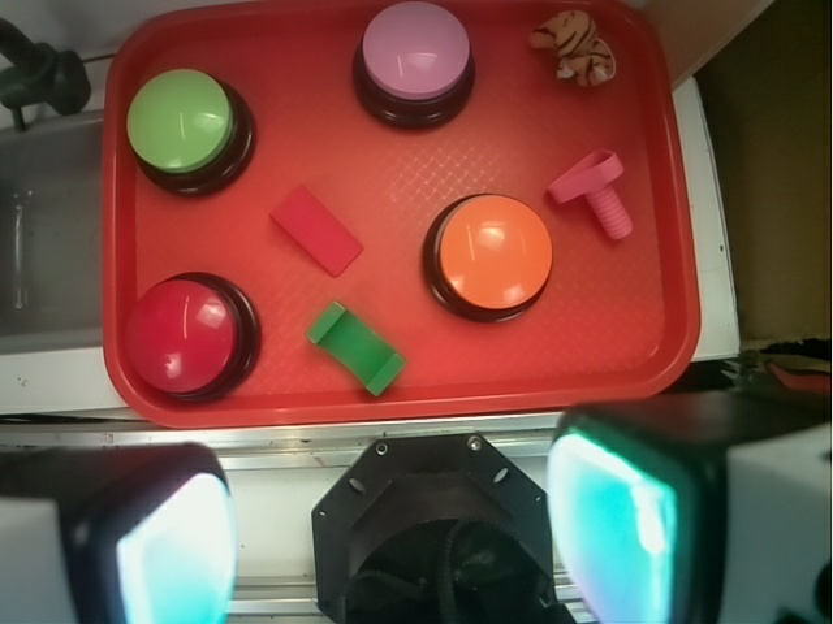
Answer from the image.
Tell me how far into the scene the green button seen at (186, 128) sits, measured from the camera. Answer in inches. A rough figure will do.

11 inches

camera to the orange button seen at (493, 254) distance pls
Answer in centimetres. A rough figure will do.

27 centimetres

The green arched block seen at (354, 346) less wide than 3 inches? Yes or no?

yes

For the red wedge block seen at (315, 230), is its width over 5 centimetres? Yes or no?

no

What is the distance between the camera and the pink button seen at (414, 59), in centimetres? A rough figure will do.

28 centimetres

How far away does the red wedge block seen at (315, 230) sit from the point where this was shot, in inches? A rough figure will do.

12 inches

